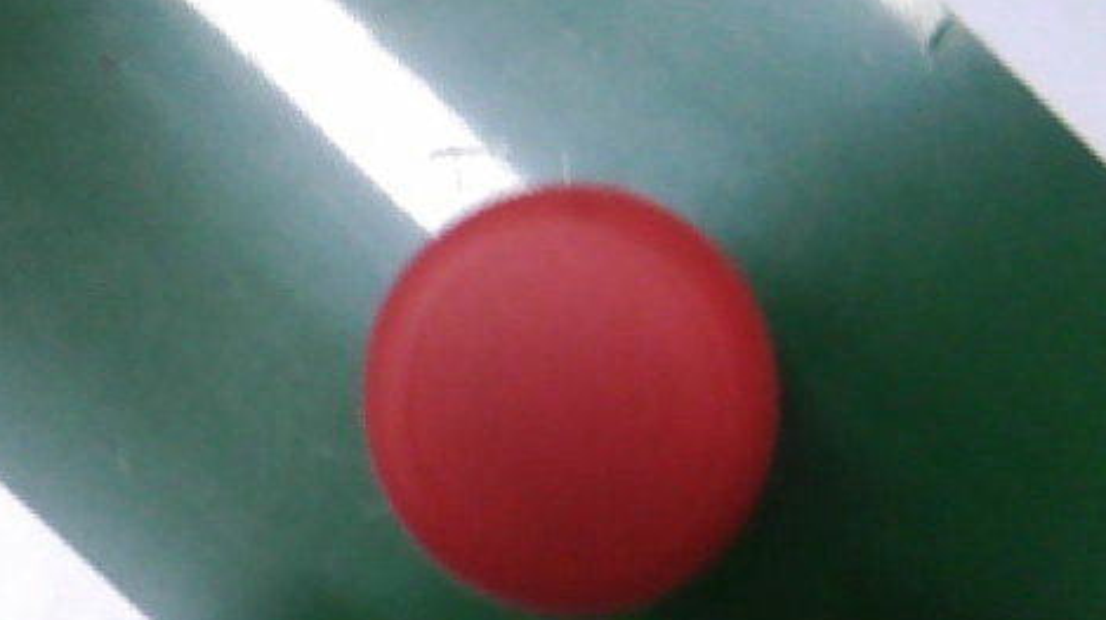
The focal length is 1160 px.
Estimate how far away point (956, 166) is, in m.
0.172
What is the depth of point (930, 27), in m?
0.170
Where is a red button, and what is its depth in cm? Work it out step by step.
Position in the image: (571, 380)
Edge pixels: (571, 187), (571, 614)
Size in the image = 614 - 187 = 427 px
True size: about 4.3 cm
Distance = focal length * true size / size in the image = 1160 * 4.3 / 427 = 11.7 cm
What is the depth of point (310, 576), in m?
0.185
